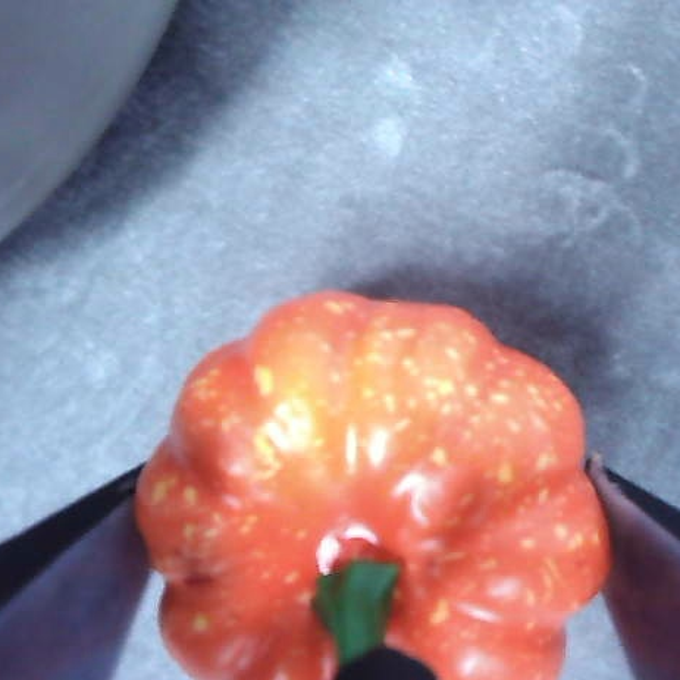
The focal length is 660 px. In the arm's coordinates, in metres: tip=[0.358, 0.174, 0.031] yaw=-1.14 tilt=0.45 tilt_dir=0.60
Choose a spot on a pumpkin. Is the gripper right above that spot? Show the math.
Pumpkin: pixel (370, 491)
Where the gripper would land: (373, 478)
Offset right in the picture ~ 0.002 m
Offset up in the picture ~ 0.002 m
Picture right, in the arm's axes = (cos(yaw), sin(yaw)) = (cos(-1.14), sin(-1.14)) = (0.418, -0.909)
Picture up, in the arm's axes = (-sin(yaw), cos(yaw)) = (0.909, 0.418)
Move = offset right * picture right + offset up * picture up = 0.002 * (0.418, -0.909) + 0.002 * (0.909, 0.418) = (0.003, -0.001) m
Target = tip + move = (0.358, 0.174) + (0.003, -0.001) = (0.361, 0.173) m
Length of the move = sqrt(0.003**2 + (-0.001)**2) = 0.003 m
Lined up (within 0.02 m)? 0.003 < 0.02, so yes
